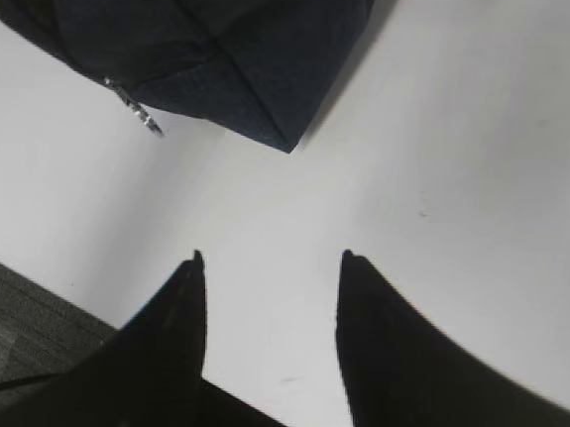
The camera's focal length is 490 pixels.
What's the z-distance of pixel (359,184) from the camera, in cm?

It's about 29.7 cm away.

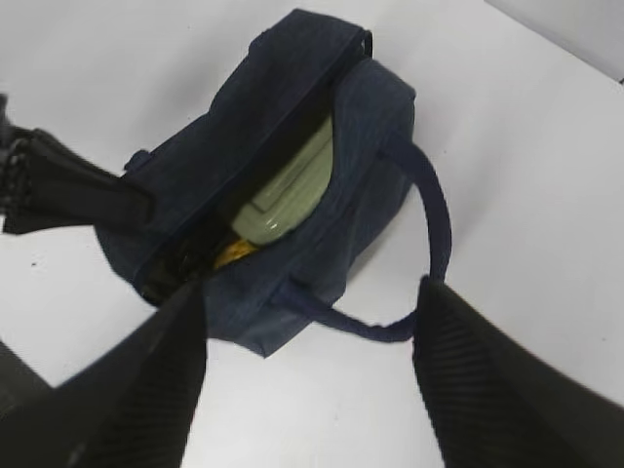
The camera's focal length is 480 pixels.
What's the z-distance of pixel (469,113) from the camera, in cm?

It's about 48.8 cm away.

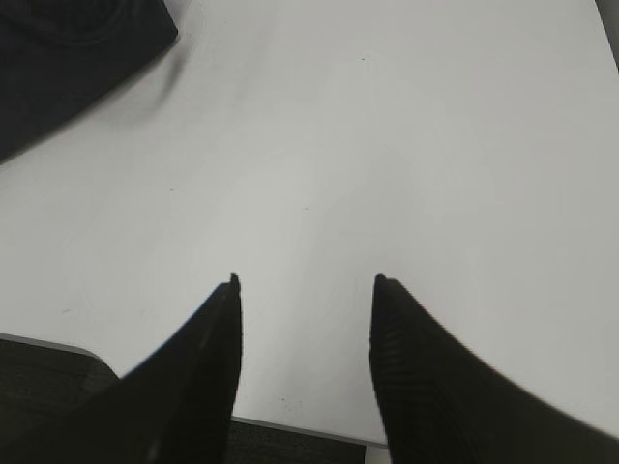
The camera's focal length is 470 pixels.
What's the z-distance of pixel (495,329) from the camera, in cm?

It's about 35.7 cm away.

